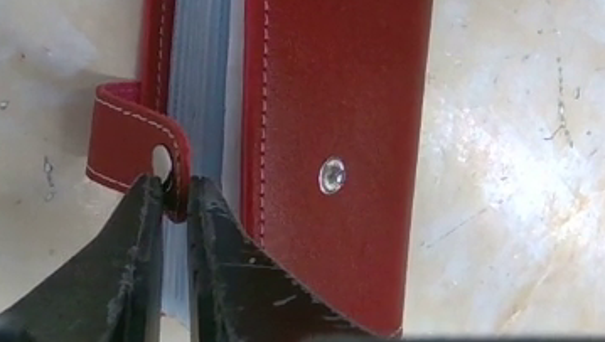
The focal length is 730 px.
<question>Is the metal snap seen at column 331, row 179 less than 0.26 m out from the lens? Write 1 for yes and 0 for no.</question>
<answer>1</answer>
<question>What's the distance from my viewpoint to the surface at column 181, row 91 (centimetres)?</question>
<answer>around 16.4 cm</answer>
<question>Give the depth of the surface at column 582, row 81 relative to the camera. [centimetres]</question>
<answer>around 26.1 cm</answer>
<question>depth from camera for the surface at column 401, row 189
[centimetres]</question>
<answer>around 19.4 cm</answer>
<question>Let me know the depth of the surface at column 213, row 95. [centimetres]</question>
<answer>around 15.6 cm</answer>
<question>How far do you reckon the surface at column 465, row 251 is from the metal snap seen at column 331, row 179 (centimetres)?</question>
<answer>around 9.6 cm</answer>
